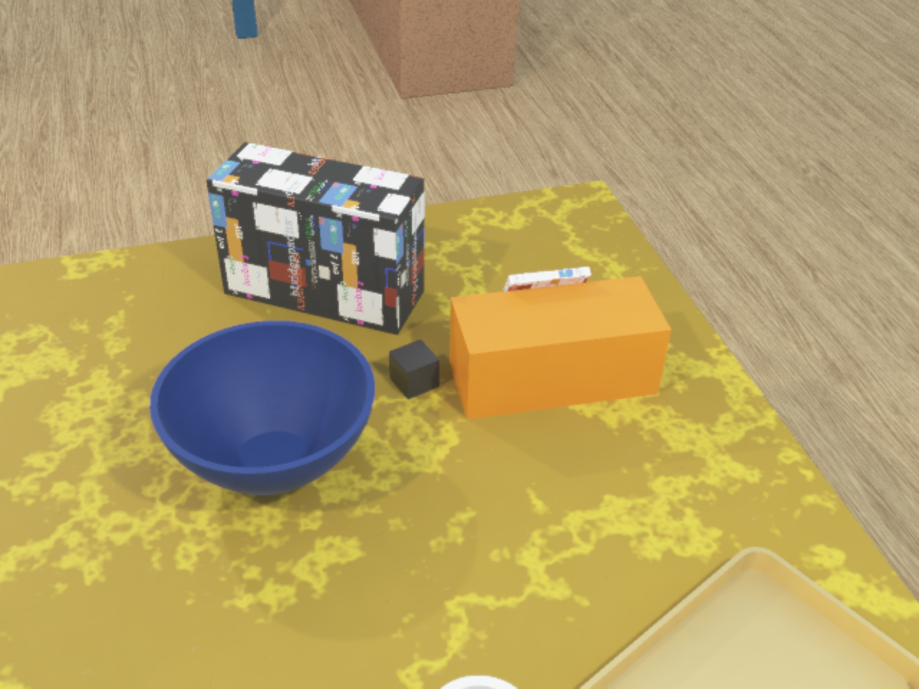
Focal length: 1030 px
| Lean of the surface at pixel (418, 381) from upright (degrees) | 0 |
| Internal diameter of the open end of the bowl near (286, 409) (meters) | 0.12 |
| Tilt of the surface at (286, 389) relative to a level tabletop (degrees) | 52 |
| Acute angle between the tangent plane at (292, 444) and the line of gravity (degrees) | 90 |
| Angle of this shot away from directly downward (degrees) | 49 |
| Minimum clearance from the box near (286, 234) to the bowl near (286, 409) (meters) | 0.07 |
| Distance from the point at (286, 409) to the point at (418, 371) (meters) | 0.09 |
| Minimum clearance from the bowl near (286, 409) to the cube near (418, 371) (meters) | 0.04 |
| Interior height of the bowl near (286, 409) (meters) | 0.06 |
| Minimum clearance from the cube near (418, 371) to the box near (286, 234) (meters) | 0.04 |
